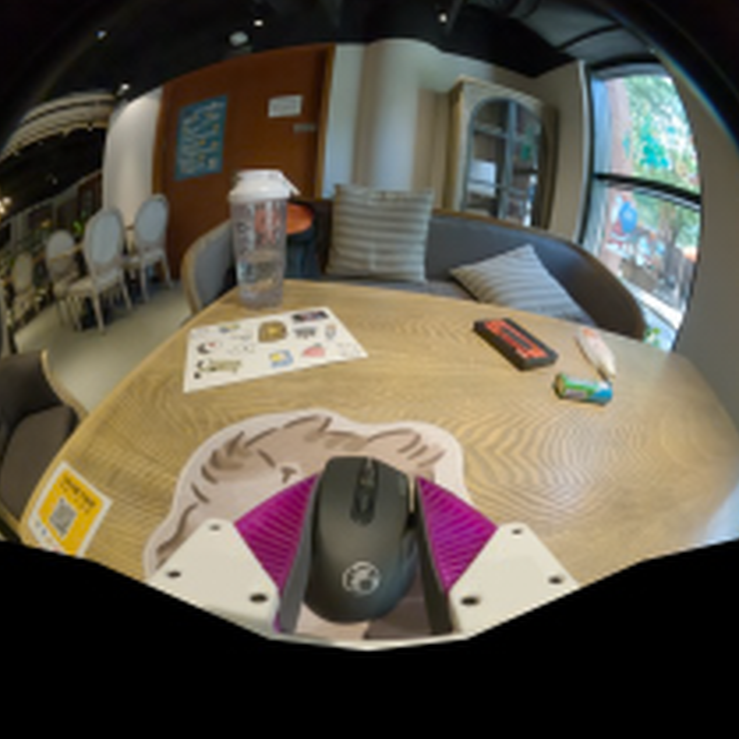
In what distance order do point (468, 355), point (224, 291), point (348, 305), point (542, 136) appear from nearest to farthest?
point (468, 355)
point (348, 305)
point (224, 291)
point (542, 136)

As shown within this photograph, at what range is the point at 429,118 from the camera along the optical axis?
1.884 metres

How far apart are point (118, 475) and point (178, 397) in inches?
4.49

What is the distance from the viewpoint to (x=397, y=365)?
36.1 cm

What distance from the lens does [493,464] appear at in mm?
243

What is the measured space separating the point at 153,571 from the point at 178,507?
0.059 metres

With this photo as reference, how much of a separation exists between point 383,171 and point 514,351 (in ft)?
7.838

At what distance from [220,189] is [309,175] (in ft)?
2.964

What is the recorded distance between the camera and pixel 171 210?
2443 mm

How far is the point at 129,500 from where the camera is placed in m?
0.171

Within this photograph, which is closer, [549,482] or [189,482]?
[189,482]

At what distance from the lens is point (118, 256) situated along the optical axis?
6.052ft

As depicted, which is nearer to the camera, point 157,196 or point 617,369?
point 617,369

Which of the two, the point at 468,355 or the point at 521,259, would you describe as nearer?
the point at 468,355

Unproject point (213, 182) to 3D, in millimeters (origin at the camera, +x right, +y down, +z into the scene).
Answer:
(-1518, -1834, 2319)

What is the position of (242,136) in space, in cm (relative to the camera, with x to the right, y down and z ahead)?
(-118.5, -218.1, 206.3)

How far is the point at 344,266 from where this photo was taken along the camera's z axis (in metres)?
1.267

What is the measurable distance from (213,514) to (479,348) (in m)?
0.375

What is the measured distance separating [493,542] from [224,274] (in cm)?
133.3

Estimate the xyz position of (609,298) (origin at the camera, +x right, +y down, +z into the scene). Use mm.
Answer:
(1080, -318, 1043)

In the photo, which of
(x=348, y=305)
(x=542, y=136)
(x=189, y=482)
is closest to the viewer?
(x=189, y=482)

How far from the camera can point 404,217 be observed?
47.26 inches

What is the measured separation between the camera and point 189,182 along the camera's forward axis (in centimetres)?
228.6
